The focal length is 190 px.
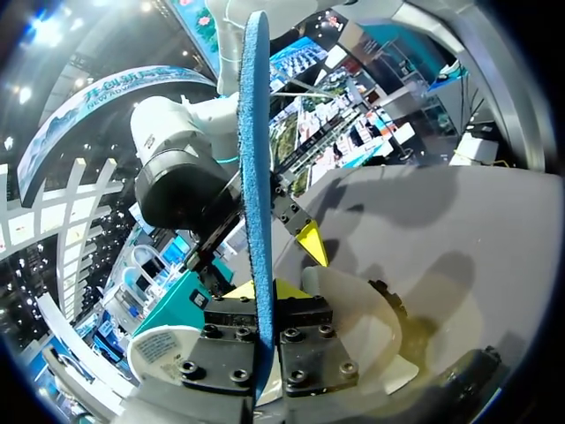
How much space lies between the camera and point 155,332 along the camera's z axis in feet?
0.318

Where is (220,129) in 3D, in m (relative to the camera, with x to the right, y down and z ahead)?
(-0.089, -0.131, 0.271)

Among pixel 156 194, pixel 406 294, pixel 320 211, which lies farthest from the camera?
pixel 320 211

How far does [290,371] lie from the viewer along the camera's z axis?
0.151ft

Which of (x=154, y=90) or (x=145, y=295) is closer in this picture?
(x=154, y=90)

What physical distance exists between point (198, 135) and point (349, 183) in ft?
1.472

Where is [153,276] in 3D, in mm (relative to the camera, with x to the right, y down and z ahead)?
(-3621, 1935, 4406)

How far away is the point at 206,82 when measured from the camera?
4.001m

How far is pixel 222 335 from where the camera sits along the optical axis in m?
0.063

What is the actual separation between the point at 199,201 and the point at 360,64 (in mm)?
4483

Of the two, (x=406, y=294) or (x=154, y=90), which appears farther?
(x=154, y=90)

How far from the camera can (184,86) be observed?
11.848ft

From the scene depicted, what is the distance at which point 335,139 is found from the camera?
2133mm

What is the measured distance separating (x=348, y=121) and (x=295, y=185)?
109.9 centimetres

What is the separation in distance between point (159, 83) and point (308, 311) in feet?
15.841

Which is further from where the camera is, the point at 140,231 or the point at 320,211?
the point at 140,231

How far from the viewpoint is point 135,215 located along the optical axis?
18.407ft

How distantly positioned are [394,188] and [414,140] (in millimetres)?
2446

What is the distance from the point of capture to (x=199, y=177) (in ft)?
0.465

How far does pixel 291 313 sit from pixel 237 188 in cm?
12.5

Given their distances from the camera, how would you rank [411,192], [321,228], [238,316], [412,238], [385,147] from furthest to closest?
[385,147] > [321,228] > [411,192] > [412,238] > [238,316]

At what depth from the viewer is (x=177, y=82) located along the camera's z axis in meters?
3.283

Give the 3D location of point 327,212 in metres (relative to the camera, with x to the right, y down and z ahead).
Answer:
(0.137, 0.003, 0.489)
